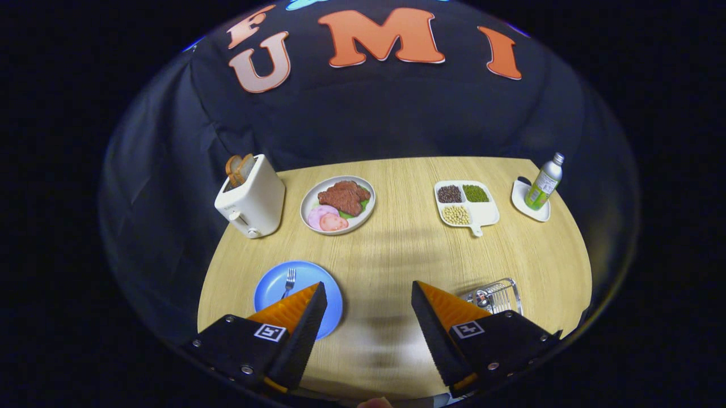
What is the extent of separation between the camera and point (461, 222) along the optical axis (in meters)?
0.39

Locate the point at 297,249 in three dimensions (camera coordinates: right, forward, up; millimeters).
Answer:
(-172, 428, -106)

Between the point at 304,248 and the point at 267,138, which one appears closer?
the point at 304,248

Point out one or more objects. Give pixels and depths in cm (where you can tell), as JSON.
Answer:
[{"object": "blue plate", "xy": [272, 283], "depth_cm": 35.0}, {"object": "wire cutlery holder", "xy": [499, 294]}, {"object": "wooden table", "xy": [397, 249], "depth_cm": 38.8}]

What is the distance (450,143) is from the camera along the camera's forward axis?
0.61 metres

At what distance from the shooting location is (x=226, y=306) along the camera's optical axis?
1.034 feet

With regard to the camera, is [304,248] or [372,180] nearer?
[304,248]

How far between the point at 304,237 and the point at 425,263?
11.73 inches

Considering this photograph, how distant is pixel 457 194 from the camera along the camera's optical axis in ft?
1.47

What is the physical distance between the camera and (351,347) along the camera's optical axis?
0.828 feet

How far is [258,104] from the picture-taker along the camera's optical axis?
524 mm

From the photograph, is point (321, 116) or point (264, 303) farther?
point (321, 116)

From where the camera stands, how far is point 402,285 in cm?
32.9

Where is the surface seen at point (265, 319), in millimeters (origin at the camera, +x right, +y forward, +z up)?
(-60, 79, -73)

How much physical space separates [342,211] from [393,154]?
0.38m

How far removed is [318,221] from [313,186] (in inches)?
5.68

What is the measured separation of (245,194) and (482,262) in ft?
1.78

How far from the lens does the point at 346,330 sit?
0.28m
